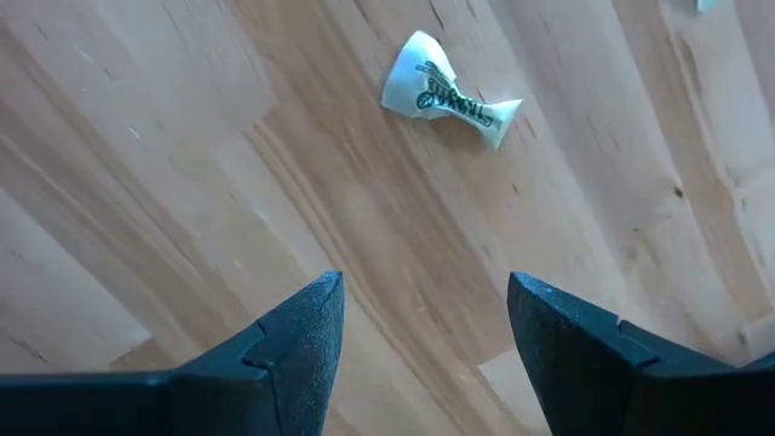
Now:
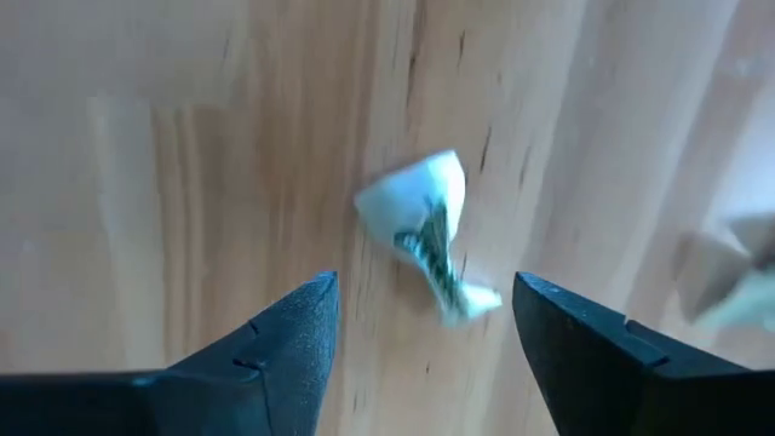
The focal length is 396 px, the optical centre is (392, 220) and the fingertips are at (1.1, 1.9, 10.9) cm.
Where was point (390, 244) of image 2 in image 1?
[418, 111]
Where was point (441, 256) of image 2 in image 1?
[452, 93]
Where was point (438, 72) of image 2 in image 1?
out of view
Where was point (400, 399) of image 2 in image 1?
[513, 227]
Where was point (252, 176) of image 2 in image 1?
[316, 133]
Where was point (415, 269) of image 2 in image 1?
[445, 116]
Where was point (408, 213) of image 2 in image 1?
[414, 84]
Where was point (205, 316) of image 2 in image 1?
[349, 244]
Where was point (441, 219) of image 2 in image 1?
[434, 71]
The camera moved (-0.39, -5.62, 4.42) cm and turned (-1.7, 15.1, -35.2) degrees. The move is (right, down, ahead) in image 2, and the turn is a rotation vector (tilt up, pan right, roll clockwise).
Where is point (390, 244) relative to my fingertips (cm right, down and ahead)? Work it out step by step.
In image 1: (418, 111)
Lens distortion: small
With the camera's turn undone = (418, 111) rotated by (1.7, -15.1, 35.2) degrees = (382, 103)
Shift in y = 103 - 244 = -141 px
Pixels from centre = 103 - 220 = -117 px
Depth = (focal length × move down - pixels from centre × move ahead) / shift = (396 × (-5.62) - (-117) × 4.42) / (-141) = (-2225.52 - (-517.14)) / (-141) = -1708.38 / (-141) = 12.1 cm
Right of the camera = (x - centre x) × depth / focal length = (390 - 392) × 12.1 / 396 = -0.1 cm
Down from the camera = (y - centre y) × depth / focal length = (244 - 220) × 12.1 / 396 = 0.7 cm
From the fingertips = (right, down, depth) - fingertips = (-0.1, 0.7, 12.1) - (1.1, 1.9, 10.9) = (-1.2, -1.2, 1.2) cm
If I closed now, would that point be between the fingertips? maybe
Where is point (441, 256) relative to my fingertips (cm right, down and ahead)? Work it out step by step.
In image 1: (452, 93)
Lens distortion: small
With the camera's turn undone = (452, 93) rotated by (1.7, -15.1, 35.2) degrees = (418, 111)
Shift in y = 111 - 256 = -145 px
Pixels from centre = 111 - 220 = -109 px
Depth = (focal length × move down - pixels from centre × move ahead) / shift = (396 × (-5.62) - (-109) × 4.42) / (-145) = (-2225.52 - (-481.78)) / (-145) = -1743.74 / (-145) = 12.0 cm
Right of the camera = (x - centre x) × depth / focal length = (441 - 392) × 12.0 / 396 = 1.5 cm
Down from the camera = (y - centre y) × depth / focal length = (256 - 220) × 12.0 / 396 = 1.1 cm
From the fingertips = (right, down, depth) - fingertips = (1.5, 1.1, 12.0) - (1.1, 1.9, 10.9) = (0.4, -0.8, 1.1) cm
If I closed now, would that point be between the fingertips? maybe
